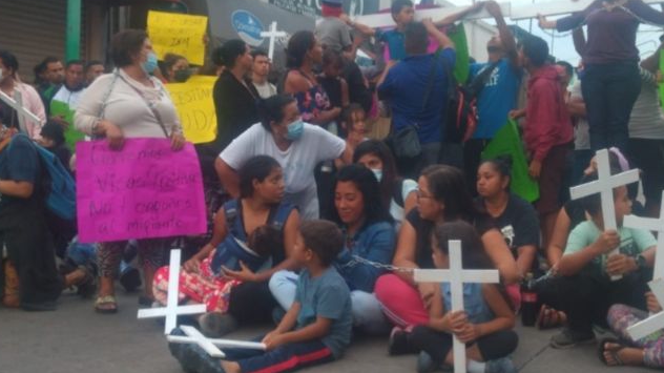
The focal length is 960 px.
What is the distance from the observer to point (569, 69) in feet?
29.5

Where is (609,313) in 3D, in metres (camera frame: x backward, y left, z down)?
(-5.07, -1.47, 0.67)

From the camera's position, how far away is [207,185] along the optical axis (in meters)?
7.16

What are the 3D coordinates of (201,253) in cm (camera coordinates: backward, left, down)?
(-611, 83, 43)

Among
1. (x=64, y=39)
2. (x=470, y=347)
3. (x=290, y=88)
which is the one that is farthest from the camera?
(x=64, y=39)

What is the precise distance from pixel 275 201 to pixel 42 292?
177cm

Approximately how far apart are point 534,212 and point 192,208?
2205mm

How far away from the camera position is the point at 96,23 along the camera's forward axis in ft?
46.1

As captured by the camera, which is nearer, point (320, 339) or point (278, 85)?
point (320, 339)

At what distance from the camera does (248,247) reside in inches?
228

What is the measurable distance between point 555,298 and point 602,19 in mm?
2304

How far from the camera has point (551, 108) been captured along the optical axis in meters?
6.84

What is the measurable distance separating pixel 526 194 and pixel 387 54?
1.83 metres

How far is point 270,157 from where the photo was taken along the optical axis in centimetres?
603

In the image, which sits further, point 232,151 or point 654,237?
point 232,151

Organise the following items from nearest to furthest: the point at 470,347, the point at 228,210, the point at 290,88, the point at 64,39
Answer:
the point at 470,347, the point at 228,210, the point at 290,88, the point at 64,39

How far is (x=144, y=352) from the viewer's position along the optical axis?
5219 millimetres

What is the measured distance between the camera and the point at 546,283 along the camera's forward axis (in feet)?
16.9

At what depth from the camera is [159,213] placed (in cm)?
620

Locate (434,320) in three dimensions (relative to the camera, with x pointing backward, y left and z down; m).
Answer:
(-4.63, -0.49, 0.65)

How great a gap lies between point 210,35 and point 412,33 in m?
7.54

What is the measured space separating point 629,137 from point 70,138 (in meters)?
4.65

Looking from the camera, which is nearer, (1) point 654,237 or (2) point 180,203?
(1) point 654,237
